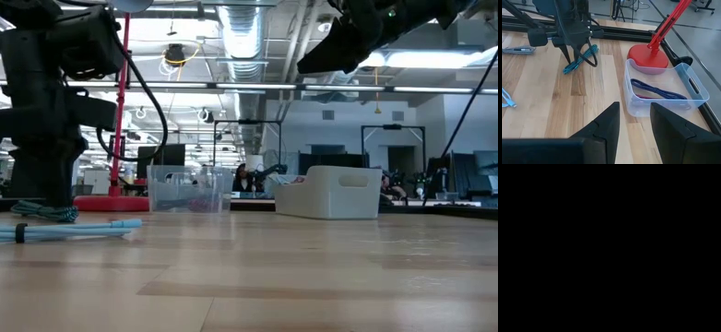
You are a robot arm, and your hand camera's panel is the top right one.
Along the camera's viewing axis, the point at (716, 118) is 367 mm out.
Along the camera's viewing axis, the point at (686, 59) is 524 mm out.
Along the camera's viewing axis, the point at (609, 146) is 66 mm out.
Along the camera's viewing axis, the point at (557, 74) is 422 mm out.
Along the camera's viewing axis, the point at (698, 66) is 2148 mm out.
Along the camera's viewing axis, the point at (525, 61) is 437 mm out.
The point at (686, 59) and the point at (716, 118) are 236 mm apart.
